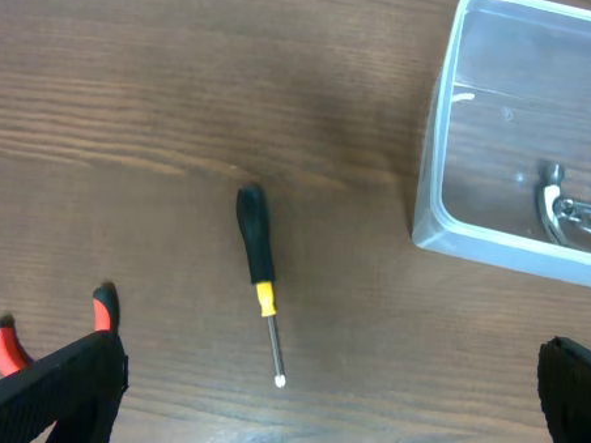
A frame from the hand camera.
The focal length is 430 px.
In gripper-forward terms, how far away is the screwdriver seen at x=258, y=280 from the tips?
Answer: 19 centimeters.
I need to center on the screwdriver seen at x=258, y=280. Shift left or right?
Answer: Left.
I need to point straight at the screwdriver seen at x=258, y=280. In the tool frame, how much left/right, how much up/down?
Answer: Left 5 centimeters / down 11 centimeters.
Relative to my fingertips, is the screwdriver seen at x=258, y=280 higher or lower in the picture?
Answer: Higher.
